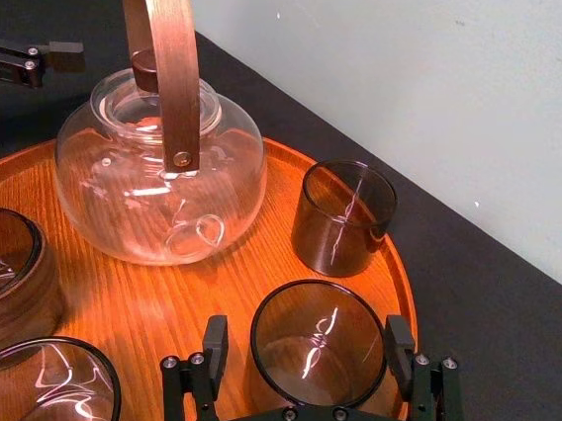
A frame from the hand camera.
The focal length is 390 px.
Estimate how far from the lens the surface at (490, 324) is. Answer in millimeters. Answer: approximately 272 millimeters
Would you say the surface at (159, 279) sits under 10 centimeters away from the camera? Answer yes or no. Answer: no
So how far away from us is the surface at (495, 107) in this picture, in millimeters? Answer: approximately 304 millimeters
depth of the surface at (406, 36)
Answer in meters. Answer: approximately 0.338 meters
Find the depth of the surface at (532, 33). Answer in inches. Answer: approximately 10.4 inches
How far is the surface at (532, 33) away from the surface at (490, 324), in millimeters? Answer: approximately 208 millimeters
